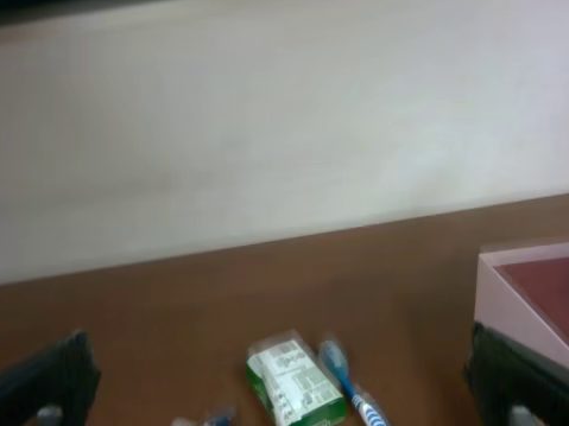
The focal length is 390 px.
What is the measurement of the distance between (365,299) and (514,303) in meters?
0.194

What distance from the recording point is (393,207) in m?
0.648

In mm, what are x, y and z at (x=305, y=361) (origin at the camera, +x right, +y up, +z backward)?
(19, -135, -349)

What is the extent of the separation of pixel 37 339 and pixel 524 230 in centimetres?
68.4

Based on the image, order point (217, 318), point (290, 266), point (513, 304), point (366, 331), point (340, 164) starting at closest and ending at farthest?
1. point (513, 304)
2. point (366, 331)
3. point (217, 318)
4. point (290, 266)
5. point (340, 164)

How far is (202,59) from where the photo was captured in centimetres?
54.8

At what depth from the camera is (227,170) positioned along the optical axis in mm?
606

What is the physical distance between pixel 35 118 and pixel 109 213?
0.568ft

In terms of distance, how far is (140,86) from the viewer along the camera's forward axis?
0.555 meters

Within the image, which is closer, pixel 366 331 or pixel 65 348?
pixel 65 348

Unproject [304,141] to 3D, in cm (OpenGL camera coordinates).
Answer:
(3.1, 11.0, -59.8)

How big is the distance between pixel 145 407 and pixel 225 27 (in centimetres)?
47.7

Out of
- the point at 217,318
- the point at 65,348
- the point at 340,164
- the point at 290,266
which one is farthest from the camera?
the point at 340,164

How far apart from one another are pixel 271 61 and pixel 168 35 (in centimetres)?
14.7

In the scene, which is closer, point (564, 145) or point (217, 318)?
point (217, 318)

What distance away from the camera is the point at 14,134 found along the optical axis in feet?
1.863

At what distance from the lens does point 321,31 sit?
54.3cm

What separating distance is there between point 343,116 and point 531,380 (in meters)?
0.548

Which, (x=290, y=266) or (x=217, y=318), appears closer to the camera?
(x=217, y=318)

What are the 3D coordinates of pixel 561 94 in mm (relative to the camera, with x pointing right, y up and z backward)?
(433, 186, -596)

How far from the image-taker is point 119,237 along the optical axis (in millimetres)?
635

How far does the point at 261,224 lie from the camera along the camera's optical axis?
2.113 ft

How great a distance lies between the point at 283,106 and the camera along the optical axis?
1.893ft
